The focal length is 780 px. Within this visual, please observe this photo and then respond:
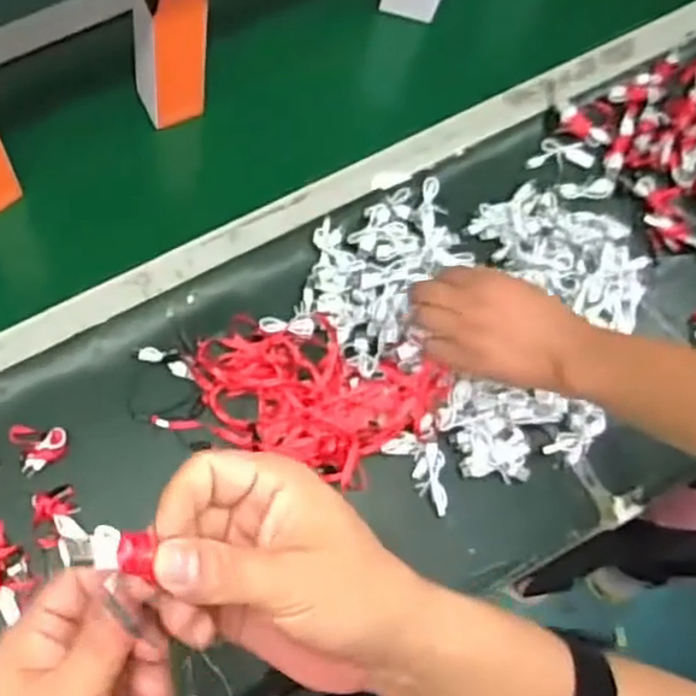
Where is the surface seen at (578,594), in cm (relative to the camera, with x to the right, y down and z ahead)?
(40.9, 45.7, 158.0)

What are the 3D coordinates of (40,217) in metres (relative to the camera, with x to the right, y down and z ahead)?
(-0.392, -0.167, 0.938)

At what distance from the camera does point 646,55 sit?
100.6 centimetres

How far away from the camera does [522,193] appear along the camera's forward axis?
90.4 cm

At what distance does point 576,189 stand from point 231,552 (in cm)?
71.9

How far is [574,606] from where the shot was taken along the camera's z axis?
1579mm

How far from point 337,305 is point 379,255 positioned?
76mm

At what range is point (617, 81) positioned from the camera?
3.224 feet

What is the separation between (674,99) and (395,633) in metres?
0.832

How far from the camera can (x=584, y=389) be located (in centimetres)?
66.4

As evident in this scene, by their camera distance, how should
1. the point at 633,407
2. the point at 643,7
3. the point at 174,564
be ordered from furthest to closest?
1. the point at 643,7
2. the point at 633,407
3. the point at 174,564

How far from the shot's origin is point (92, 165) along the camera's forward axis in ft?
2.990

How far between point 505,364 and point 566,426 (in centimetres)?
16.9

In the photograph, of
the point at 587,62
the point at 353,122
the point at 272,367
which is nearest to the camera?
the point at 272,367

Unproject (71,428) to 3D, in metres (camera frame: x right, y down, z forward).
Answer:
(-0.273, 0.079, 0.734)

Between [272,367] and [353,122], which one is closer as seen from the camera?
[272,367]

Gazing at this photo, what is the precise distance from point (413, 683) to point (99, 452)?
0.475 m

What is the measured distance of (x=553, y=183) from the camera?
91.9cm

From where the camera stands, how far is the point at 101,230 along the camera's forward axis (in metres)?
0.971

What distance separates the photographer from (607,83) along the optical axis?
0.980 meters

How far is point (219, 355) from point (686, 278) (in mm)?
513

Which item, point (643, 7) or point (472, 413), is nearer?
point (472, 413)

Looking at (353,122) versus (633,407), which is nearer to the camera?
(633,407)
